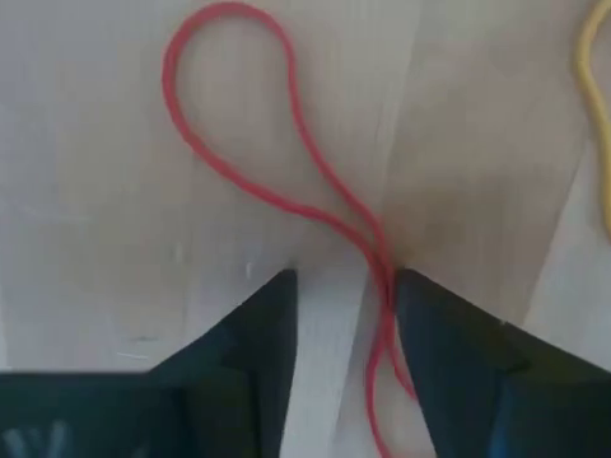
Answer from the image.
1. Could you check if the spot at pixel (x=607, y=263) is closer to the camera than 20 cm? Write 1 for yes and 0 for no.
1
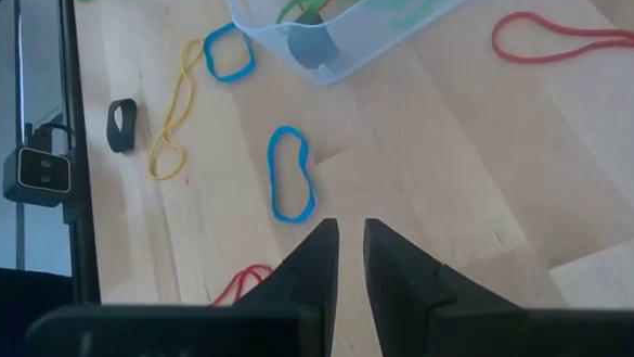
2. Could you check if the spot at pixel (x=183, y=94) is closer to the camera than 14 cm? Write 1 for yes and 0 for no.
0
